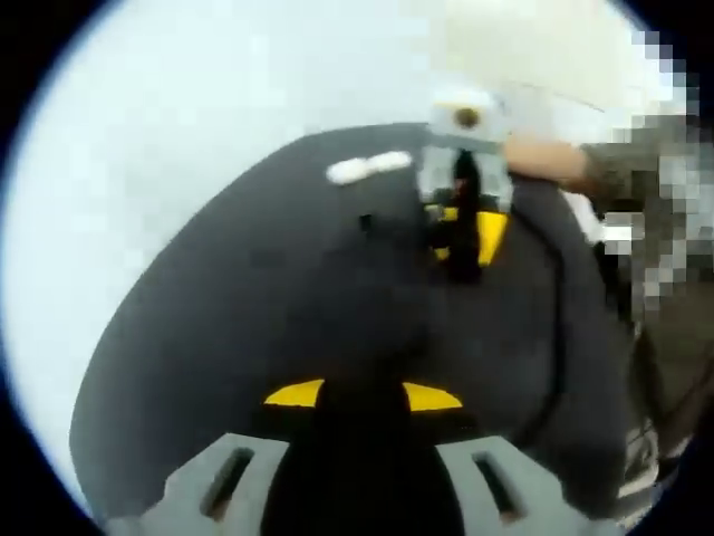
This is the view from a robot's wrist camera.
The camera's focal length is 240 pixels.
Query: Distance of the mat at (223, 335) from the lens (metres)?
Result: I'd say 0.180 m.
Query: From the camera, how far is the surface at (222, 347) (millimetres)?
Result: Approximately 170 mm.
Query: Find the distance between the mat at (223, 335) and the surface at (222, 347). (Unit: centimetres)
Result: 1.3 cm or so.
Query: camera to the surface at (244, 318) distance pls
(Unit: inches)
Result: 7.4 in or so.
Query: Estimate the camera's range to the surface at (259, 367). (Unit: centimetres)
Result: The depth is 15.3 cm.
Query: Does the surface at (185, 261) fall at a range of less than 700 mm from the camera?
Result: yes
